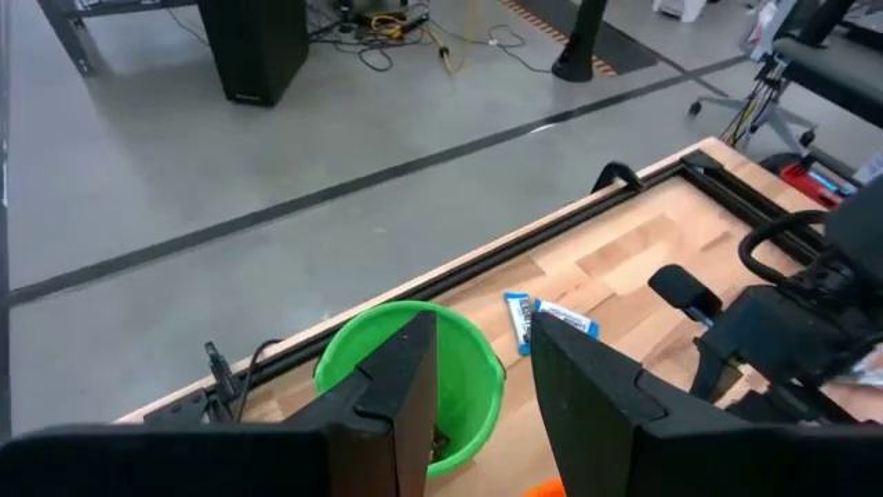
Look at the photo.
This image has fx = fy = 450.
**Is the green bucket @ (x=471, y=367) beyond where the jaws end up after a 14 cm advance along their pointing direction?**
yes

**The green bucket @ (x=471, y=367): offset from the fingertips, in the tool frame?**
right by 1.5 cm, down by 20.7 cm and forward by 28.8 cm

